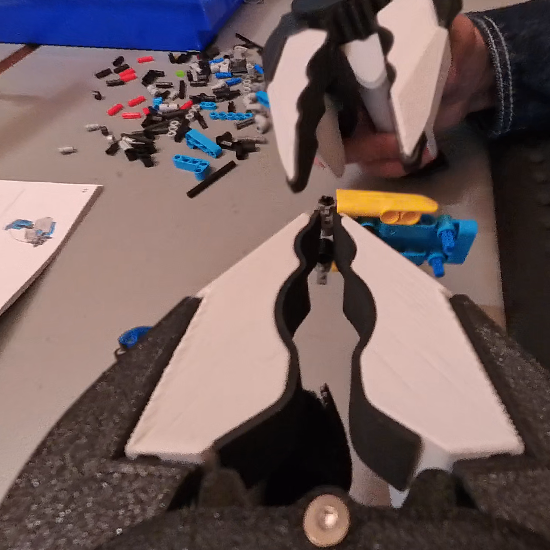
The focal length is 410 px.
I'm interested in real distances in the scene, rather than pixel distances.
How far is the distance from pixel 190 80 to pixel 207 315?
0.39m

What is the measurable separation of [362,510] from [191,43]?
0.50 meters

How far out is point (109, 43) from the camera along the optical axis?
48.0cm

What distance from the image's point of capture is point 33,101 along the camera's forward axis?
42.6 centimetres

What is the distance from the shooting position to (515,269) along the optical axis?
22.1cm

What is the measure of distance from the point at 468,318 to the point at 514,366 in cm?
1.4

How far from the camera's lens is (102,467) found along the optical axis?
6.7cm

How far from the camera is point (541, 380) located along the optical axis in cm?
7.0

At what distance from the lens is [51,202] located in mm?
323

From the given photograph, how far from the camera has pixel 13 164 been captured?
363 millimetres

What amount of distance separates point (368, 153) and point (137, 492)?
22.1cm

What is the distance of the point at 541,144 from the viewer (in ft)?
0.89

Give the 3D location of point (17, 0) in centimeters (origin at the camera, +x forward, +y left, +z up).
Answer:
(46.7, 26.8, 29.4)

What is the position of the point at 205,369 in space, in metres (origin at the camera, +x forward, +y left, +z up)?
(0.080, 0.012, -0.017)

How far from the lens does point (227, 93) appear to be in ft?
1.28

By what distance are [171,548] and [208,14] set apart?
47.6 cm

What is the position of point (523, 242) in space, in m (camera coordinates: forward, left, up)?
(0.228, -0.151, 0.020)
